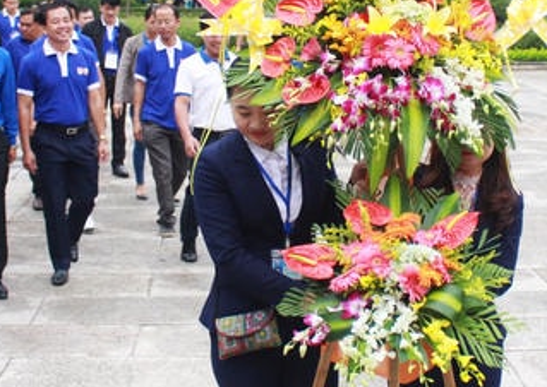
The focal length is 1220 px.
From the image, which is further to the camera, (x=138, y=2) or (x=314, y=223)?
(x=138, y=2)

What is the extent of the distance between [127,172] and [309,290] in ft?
27.9

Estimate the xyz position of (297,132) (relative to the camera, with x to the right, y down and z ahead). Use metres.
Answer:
(0.06, -0.16, 3.30)

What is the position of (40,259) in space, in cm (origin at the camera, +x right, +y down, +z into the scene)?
(-158, 45, 814)

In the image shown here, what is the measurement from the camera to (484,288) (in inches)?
130

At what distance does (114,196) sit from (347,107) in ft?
24.4

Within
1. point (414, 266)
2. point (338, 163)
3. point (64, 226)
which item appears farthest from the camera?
point (338, 163)

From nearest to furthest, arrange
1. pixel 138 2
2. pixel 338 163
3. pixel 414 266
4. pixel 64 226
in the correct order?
pixel 414 266, pixel 64 226, pixel 338 163, pixel 138 2

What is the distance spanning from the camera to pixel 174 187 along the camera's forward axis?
899 centimetres

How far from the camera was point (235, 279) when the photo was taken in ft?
11.3

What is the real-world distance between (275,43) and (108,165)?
8.91 metres

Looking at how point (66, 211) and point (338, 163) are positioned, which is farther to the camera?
point (338, 163)

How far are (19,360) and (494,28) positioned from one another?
3425 mm

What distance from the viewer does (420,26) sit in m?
3.21

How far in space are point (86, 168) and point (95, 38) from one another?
412cm

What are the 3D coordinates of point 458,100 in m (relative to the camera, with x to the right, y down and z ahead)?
(0.47, -0.24, 3.15)

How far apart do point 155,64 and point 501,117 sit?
5.64m

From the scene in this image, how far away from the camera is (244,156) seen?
3518 millimetres

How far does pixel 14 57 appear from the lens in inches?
402

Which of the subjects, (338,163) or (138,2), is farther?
(138,2)

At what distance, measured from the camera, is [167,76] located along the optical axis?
28.5 ft

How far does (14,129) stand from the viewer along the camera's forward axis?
7364 mm

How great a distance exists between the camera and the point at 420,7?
3229mm
